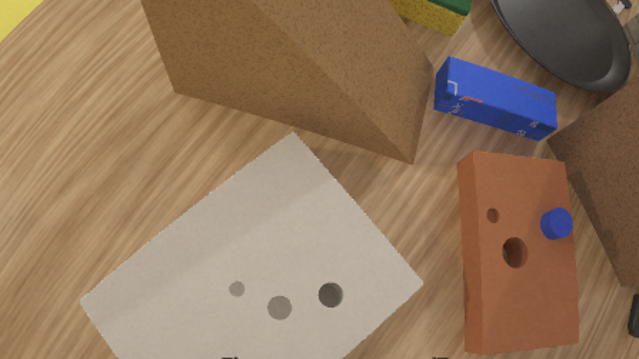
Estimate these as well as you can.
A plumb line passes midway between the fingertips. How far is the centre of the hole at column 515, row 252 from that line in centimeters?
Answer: 12.4
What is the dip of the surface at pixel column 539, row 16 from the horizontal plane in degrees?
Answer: 0
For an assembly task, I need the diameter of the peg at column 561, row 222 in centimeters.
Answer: 1.8
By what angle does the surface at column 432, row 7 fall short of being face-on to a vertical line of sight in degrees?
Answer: 89
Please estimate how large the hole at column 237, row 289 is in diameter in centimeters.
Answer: 0.8
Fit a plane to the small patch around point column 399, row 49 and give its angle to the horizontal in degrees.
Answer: 46
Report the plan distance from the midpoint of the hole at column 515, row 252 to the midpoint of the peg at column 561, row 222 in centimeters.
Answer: 3.3
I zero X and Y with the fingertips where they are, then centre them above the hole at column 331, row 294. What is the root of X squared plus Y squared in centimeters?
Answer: 3.0
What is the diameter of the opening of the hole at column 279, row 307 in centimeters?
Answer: 1.2
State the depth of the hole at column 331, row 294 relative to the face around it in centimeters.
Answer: 1.7
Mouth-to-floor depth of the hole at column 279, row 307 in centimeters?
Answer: 0.6
